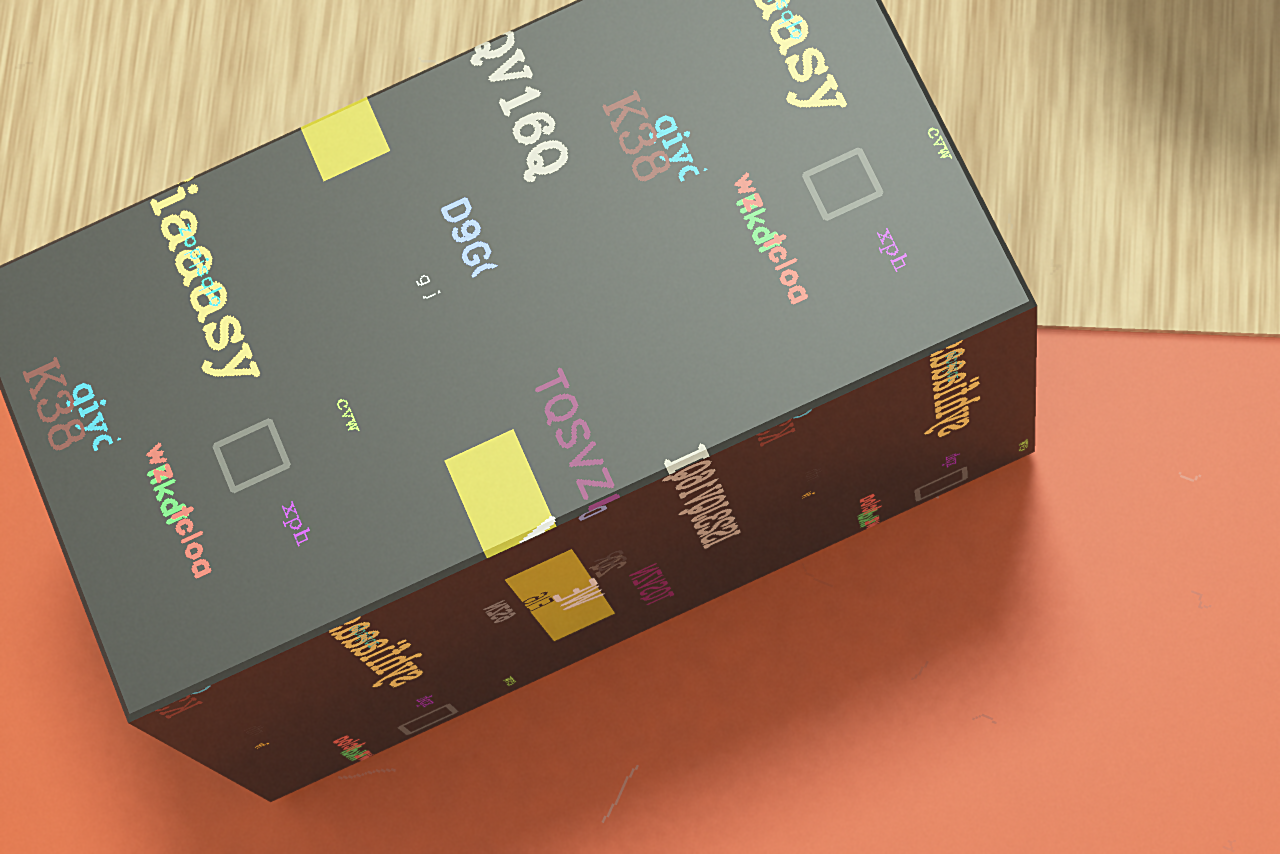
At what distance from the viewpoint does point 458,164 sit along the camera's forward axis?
38.4 cm

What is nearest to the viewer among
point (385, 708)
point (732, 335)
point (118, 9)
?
point (732, 335)

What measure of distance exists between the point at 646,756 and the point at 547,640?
29 mm

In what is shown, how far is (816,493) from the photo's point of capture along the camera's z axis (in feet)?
1.342

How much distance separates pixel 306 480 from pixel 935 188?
0.091 meters

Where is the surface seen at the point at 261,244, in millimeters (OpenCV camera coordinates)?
(-51, -24, 385)

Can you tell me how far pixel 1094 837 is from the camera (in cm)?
42.6

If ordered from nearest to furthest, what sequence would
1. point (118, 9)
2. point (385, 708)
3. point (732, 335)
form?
point (732, 335), point (385, 708), point (118, 9)

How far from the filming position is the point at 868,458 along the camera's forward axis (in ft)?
1.324

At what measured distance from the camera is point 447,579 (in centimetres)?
37.2

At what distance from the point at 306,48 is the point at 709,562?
0.390 ft

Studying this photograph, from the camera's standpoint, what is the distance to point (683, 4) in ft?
1.268

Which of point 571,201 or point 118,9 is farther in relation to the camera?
point 118,9

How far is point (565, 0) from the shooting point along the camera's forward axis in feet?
1.546

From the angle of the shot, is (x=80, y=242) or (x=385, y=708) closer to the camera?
(x=80, y=242)

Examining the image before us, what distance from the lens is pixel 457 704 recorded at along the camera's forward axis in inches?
17.08

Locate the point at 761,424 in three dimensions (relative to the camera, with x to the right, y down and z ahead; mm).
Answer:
(16, 0, 370)

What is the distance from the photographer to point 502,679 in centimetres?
43.1

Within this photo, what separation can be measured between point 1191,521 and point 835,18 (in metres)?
0.105

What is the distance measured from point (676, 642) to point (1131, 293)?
0.292ft

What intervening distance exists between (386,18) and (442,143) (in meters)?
0.095

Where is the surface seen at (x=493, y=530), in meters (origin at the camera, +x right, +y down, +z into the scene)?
(-0.019, 0.013, 0.370)
